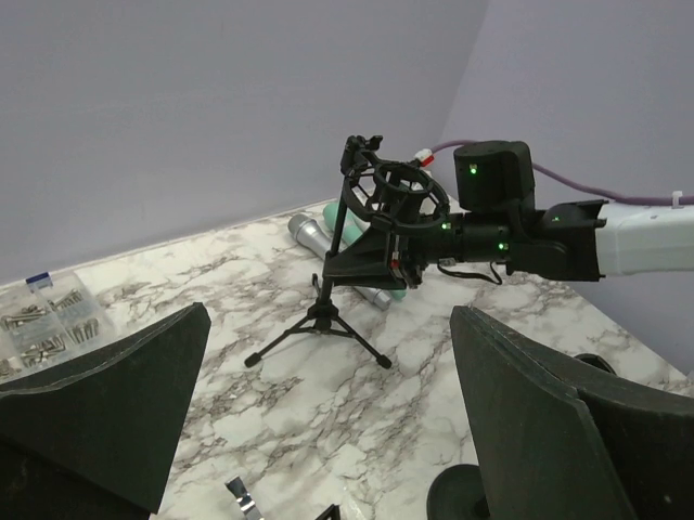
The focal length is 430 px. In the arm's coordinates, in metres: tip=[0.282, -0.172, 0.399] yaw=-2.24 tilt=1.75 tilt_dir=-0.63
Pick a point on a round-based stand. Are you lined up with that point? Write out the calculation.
Round-based stand: at (457, 492)
Where the gripper would land if lowered vertically: below the image
Error right in the image ~ 0.194 m
Error up in the image ~ 0.100 m
Image right, in the arm's axes = (cos(yaw), sin(yaw)) = (cos(-2.24), sin(-2.24)) = (-0.620, -0.784)
Image up, in the arm's axes = (-sin(yaw), cos(yaw)) = (0.784, -0.620)
Move = error right * image right + error up * image up = 0.194 * (-0.620, -0.784) + 0.100 * (0.784, -0.620) = (-0.042, -0.214) m
Goal = tip + move = (0.282, -0.172) + (-0.042, -0.214) = (0.240, -0.386) m
Distance to move = sqrt((-0.042)**2 + (-0.214)**2) = 0.218 m
Lined up (within 0.02 m)? 0.218 >= 0.02, so no
